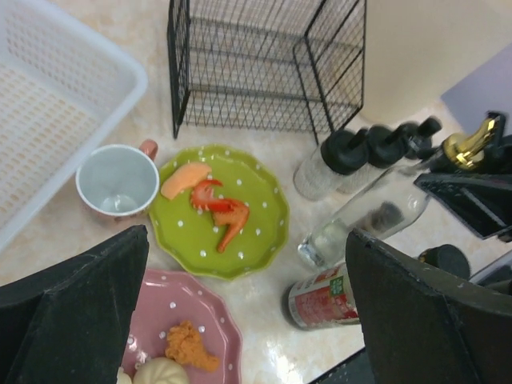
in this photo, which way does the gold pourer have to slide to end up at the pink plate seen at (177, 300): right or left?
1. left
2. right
1
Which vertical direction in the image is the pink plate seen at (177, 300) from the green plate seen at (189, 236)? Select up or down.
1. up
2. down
2
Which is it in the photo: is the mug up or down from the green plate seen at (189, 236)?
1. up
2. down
1
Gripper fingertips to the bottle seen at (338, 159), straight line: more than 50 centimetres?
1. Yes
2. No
2
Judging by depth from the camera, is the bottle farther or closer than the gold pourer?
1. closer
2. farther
2
